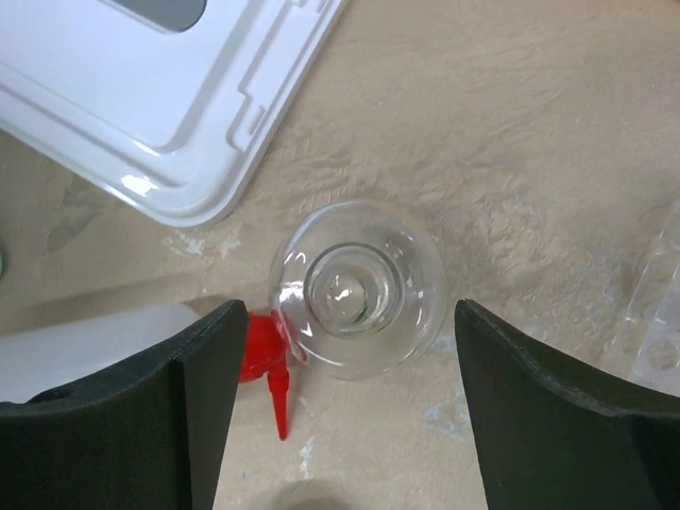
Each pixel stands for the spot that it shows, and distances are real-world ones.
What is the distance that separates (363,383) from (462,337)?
11.3cm

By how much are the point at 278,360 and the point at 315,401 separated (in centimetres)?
4.1

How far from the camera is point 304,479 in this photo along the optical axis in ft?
0.799

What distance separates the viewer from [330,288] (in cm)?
18.8

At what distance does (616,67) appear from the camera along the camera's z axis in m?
0.230

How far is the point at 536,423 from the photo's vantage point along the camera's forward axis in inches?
3.26

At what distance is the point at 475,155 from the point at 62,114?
22.8 cm

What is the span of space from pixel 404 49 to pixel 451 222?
9.6 cm

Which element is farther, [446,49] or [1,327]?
[1,327]

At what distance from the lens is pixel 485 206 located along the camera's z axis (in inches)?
9.30

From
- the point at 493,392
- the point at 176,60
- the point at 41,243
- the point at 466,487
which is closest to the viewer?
the point at 493,392

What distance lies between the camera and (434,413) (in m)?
0.235

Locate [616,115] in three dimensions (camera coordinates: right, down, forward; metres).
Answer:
(0.140, -0.071, 0.228)

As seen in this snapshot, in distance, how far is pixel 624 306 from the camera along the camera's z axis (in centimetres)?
22.3

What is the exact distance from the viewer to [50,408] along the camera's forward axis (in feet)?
0.212

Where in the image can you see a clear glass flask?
(358, 288)

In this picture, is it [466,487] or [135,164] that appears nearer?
[466,487]

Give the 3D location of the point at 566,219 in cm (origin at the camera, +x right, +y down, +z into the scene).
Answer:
(11.5, -1.8, 23.0)
